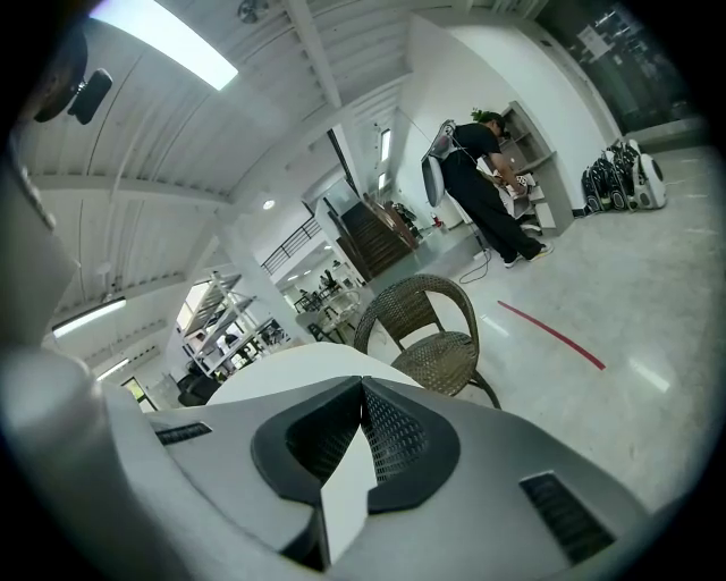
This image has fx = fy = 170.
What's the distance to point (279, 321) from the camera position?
approx. 2.11 meters

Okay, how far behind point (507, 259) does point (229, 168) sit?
approx. 0.27 meters

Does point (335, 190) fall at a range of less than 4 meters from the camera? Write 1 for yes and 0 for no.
0

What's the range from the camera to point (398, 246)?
approx. 3.81 meters

